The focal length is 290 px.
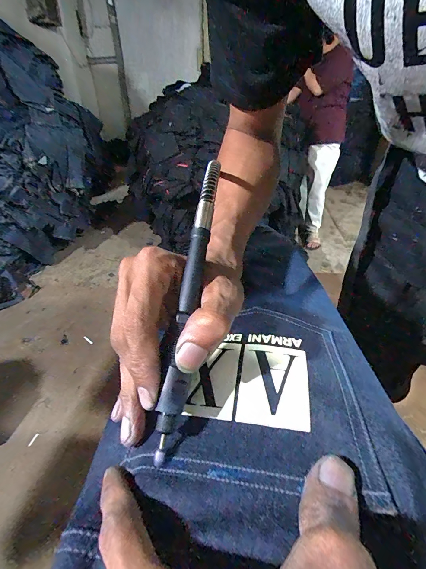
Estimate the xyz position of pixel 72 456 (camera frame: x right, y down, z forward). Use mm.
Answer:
(-511, 622, 1069)

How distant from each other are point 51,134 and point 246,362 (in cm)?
239.0

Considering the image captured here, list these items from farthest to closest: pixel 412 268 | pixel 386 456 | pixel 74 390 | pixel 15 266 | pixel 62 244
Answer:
pixel 62 244 → pixel 15 266 → pixel 74 390 → pixel 412 268 → pixel 386 456

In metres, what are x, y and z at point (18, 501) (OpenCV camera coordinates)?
(-0.617, 0.684, 0.932)

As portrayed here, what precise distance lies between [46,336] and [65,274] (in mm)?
666

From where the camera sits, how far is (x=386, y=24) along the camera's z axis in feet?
0.560

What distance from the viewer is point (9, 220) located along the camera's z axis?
180.7 cm

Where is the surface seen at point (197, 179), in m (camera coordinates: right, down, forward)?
(-0.100, -0.681, 1.858)

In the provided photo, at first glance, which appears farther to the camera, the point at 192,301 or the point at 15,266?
the point at 15,266

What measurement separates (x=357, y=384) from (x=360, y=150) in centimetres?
281.4

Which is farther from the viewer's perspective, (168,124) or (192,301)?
(168,124)

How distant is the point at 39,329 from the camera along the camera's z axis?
64.04 inches

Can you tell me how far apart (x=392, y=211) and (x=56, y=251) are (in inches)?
91.54

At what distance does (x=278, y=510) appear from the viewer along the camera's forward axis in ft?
0.471

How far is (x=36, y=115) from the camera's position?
193.4 centimetres

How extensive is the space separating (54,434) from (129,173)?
1.666 m

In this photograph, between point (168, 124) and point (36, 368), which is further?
point (168, 124)

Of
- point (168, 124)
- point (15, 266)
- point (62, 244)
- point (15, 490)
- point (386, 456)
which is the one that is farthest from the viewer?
point (62, 244)

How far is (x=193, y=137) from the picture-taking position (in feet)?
5.812

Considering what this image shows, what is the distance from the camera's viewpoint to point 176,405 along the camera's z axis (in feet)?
0.558

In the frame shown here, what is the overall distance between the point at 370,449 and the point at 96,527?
0.497 feet

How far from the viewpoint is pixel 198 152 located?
181.2cm

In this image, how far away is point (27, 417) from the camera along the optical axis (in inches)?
45.97
